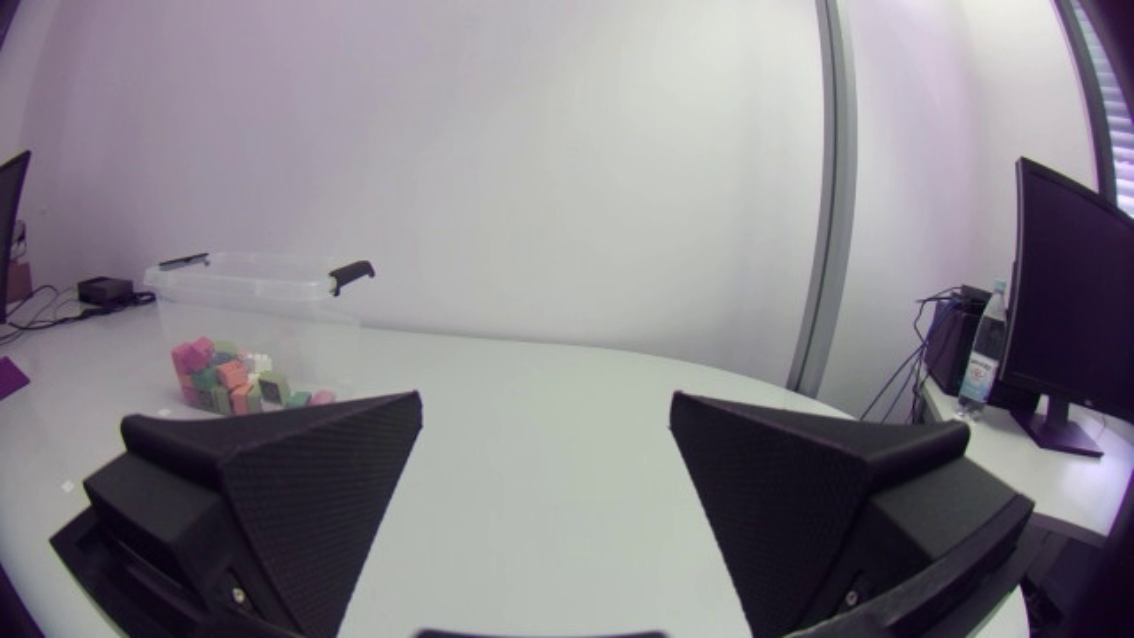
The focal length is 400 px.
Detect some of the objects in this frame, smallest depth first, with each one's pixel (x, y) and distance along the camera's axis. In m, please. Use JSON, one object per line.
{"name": "clear plastic bin", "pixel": [245, 332], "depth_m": 0.329}
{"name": "colored toy block", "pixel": [231, 374], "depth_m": 0.347}
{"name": "colored toy block", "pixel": [273, 387], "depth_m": 0.353}
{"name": "colored toy block", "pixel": [238, 397], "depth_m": 0.355}

